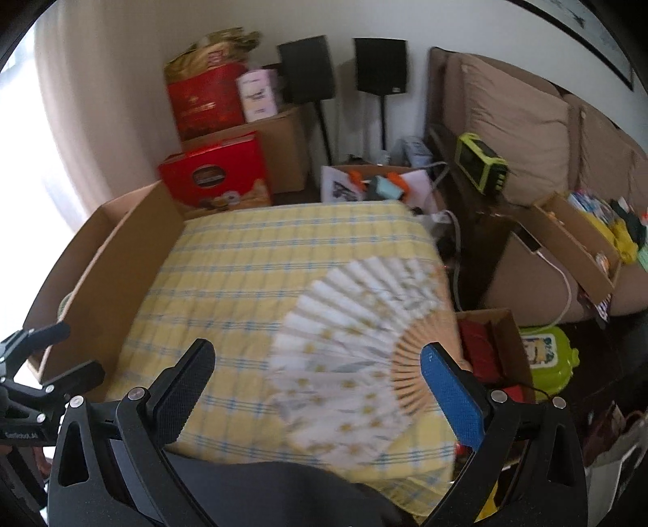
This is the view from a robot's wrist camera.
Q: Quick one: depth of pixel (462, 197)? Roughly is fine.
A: approximately 489 millimetres
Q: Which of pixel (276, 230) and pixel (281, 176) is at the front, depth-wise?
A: pixel (276, 230)
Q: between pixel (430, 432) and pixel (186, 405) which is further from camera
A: pixel (430, 432)
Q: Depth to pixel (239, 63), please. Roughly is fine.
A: approximately 538 millimetres
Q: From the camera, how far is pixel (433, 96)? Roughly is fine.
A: approximately 751 millimetres
